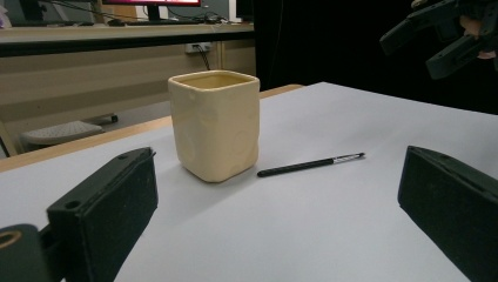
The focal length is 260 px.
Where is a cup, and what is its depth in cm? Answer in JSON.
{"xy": [215, 133], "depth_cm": 25.5}
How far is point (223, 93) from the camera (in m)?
0.242
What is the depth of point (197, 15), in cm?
188.4
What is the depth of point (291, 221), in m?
0.236
